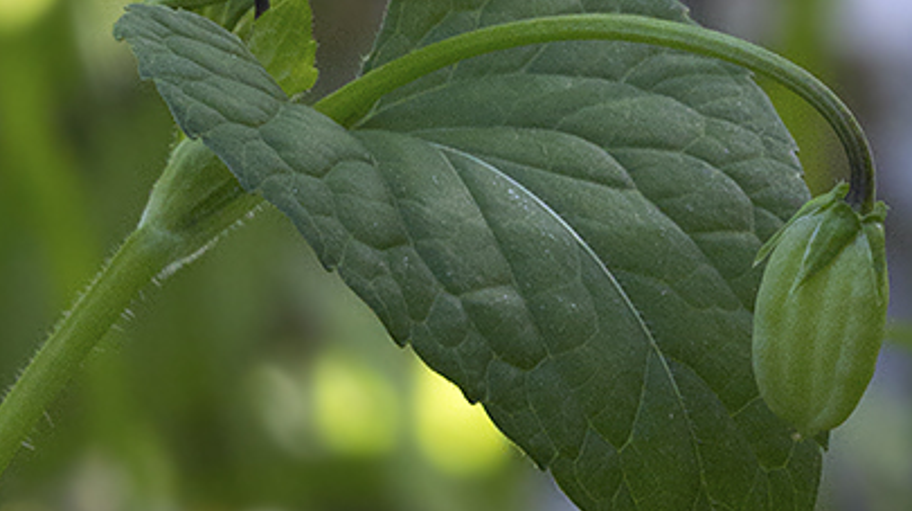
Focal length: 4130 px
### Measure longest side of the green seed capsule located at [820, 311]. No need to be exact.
I make the green seed capsule located at [820, 311] about 0.01 m.

